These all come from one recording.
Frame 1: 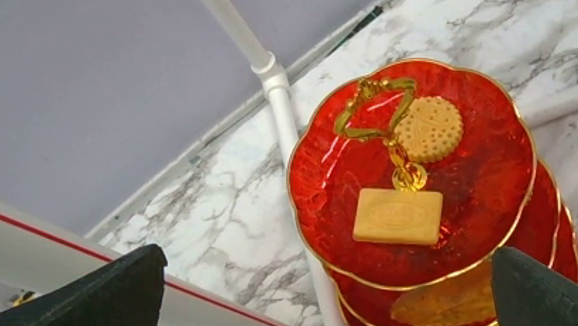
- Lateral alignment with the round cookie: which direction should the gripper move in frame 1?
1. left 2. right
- 2. right
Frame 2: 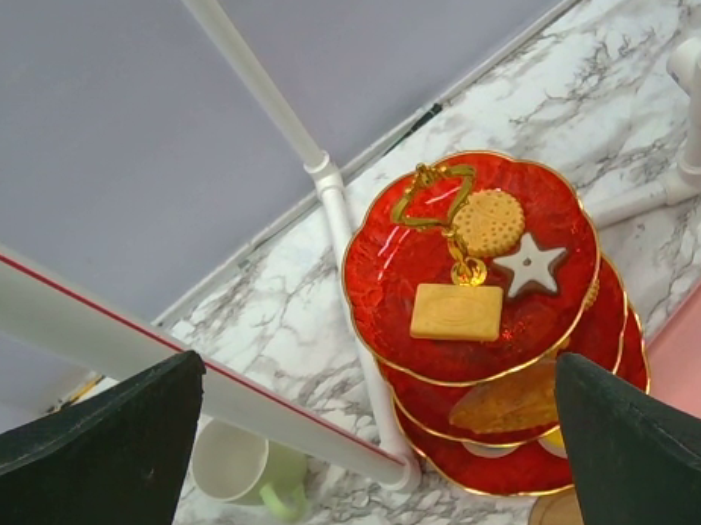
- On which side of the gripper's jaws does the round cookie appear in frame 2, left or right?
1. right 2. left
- 1. right
